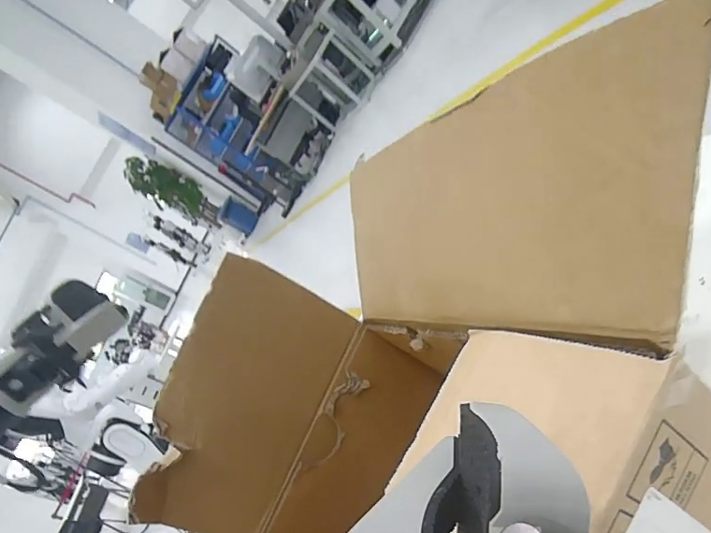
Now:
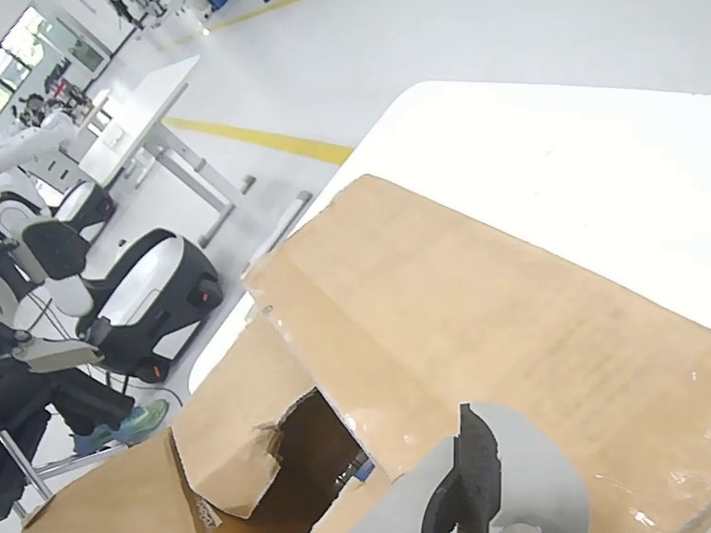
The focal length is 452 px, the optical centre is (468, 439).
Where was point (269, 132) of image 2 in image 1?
hidden
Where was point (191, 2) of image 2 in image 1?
[228, 235]
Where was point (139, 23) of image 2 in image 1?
[192, 263]
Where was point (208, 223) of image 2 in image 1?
hidden
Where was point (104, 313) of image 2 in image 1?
hidden
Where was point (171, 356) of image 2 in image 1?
hidden
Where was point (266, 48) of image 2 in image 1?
[293, 252]
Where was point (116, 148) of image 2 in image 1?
hidden
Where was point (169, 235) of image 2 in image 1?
hidden
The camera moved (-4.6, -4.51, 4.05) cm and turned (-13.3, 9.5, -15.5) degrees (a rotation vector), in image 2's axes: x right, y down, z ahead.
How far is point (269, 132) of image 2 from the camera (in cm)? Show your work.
Match in image 1: hidden, so can't triangulate
Estimated depth ≈ 253.3 cm
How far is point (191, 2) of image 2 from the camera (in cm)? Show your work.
Match in image 1: (228, 235)
Lens distortion: too large to triangulate
Estimated depth ≈ 429.9 cm
